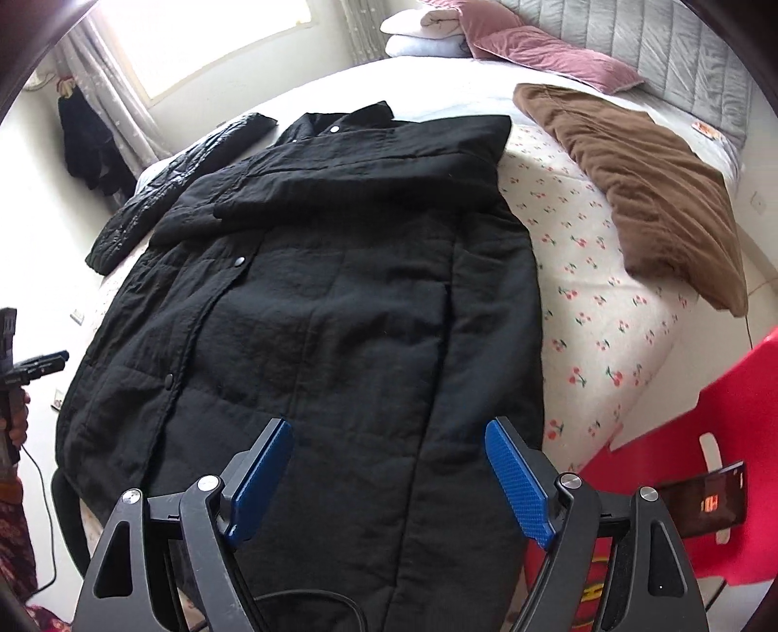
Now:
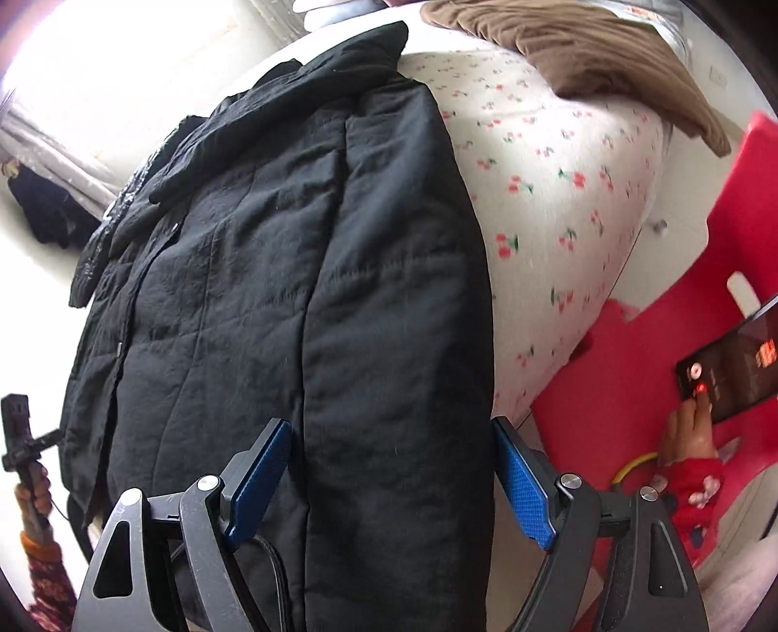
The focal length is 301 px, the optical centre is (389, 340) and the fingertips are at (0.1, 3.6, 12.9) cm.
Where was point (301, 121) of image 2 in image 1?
[403, 215]
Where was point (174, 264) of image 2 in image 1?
[254, 327]
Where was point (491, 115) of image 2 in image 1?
[571, 283]
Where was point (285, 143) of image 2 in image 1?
[382, 233]
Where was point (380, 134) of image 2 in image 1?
[488, 288]
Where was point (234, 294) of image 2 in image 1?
[332, 401]
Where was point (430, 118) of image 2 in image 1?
[533, 294]
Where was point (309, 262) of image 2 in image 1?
[420, 413]
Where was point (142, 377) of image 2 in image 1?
[208, 434]
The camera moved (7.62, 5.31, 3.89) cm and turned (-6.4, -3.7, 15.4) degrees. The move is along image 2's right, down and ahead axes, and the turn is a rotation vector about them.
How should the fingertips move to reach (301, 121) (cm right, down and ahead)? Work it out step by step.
In image 1: (403, 215)
Lens distortion: too large to triangulate
Depth ≈ 21.7 cm
Right of the camera ≈ -8.3 cm
Down from the camera ≈ -20.4 cm
Offset = (right, down, depth) − fingertips = (-8.3, -20.4, 21.7) − (0.1, 3.6, 12.9) = (-8.4, -24.0, 8.8) cm
Between the fingers? no
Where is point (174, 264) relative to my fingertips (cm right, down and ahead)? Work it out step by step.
In image 1: (254, 327)
Lens distortion: too large to triangulate
Depth ≈ 18.7 cm
Right of the camera ≈ -17.0 cm
Down from the camera ≈ -6.0 cm
Offset = (right, down, depth) − fingertips = (-17.0, -6.0, 18.7) − (0.1, 3.6, 12.9) = (-17.1, -9.6, 5.8) cm
Between the fingers? no
